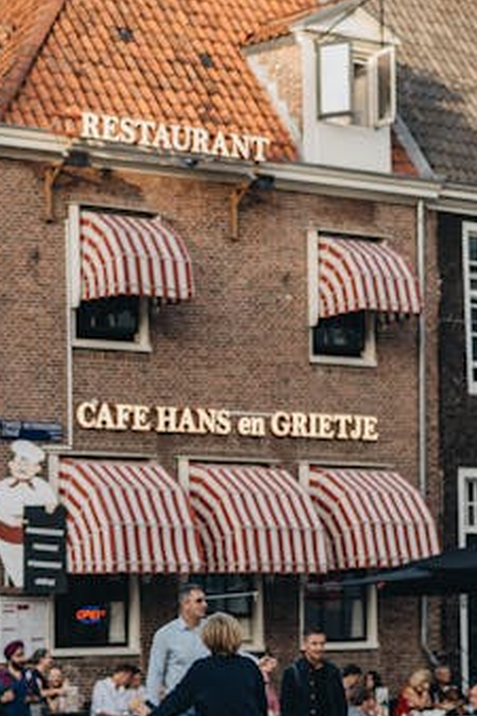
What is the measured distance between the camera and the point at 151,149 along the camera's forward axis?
2838 centimetres

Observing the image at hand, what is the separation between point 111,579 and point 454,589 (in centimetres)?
639

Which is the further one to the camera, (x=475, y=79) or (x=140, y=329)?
(x=475, y=79)

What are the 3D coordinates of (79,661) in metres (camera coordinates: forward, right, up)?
(27.28, -2.04, -3.90)

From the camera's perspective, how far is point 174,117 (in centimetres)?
2925

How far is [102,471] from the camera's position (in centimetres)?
2715

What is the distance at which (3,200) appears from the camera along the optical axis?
2735 cm

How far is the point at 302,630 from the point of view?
2949 cm

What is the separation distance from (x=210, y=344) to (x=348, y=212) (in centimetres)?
318

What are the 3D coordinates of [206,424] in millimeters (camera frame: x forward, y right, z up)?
(28744, -428, -899)

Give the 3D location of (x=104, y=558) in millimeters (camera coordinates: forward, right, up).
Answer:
(26302, -1648, -2475)

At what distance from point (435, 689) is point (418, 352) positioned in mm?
7832

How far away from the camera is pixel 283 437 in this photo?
29.6 m

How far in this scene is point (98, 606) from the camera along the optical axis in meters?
27.7

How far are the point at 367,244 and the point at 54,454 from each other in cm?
589

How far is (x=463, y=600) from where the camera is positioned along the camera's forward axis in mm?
31163

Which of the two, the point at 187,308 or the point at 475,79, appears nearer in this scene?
the point at 187,308

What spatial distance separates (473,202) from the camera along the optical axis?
31.8 metres

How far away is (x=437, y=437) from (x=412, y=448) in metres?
0.51

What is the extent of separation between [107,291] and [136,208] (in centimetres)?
183
